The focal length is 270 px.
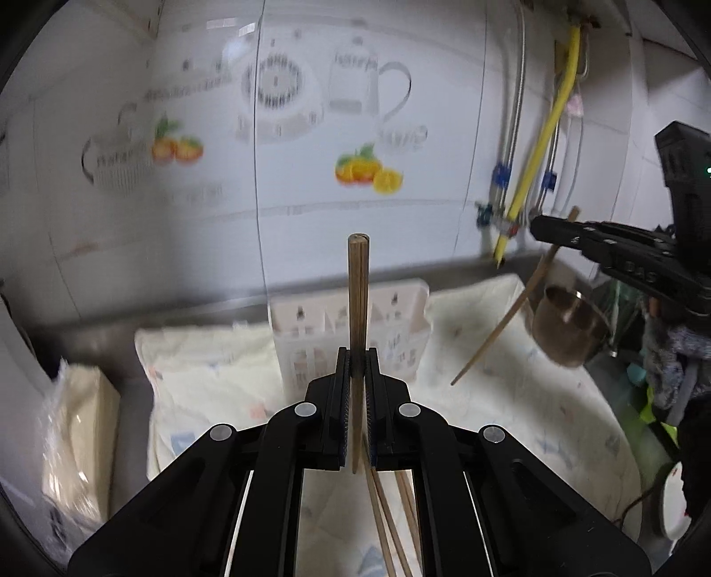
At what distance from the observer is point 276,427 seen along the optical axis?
0.065 m

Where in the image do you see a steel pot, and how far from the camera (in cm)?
(567, 323), 37.3 cm

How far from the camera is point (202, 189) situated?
0.269 metres

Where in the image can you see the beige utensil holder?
(395,323)

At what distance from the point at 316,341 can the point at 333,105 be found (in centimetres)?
26.9

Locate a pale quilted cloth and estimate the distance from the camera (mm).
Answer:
(214, 377), 340 mm

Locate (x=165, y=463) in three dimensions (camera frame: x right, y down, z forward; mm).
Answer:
(-233, 214, 216)

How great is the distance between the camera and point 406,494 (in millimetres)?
242

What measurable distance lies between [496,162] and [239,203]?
16.41 inches

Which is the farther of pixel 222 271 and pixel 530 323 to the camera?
pixel 530 323

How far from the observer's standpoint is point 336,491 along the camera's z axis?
0.806 ft

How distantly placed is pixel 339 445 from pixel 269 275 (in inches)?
13.04

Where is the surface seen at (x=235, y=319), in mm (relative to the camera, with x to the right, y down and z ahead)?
(-167, 44, 344)

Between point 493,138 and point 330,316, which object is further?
point 493,138

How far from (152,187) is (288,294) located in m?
0.233

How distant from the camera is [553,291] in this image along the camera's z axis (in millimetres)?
486

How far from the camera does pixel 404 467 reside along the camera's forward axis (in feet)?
0.209

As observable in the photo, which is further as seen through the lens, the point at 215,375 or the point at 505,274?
the point at 505,274

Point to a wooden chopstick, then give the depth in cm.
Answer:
(357, 292), 10.0 cm

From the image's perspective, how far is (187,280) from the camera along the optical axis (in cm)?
32.0

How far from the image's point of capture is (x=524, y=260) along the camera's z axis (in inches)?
21.80
